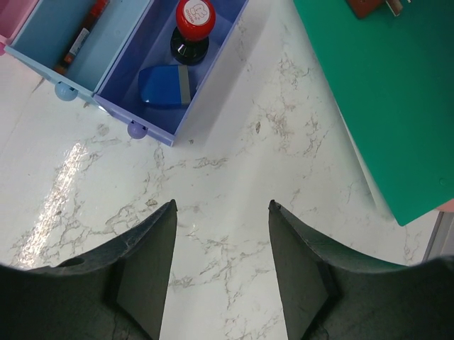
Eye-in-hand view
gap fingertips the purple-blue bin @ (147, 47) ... 8.8 inches
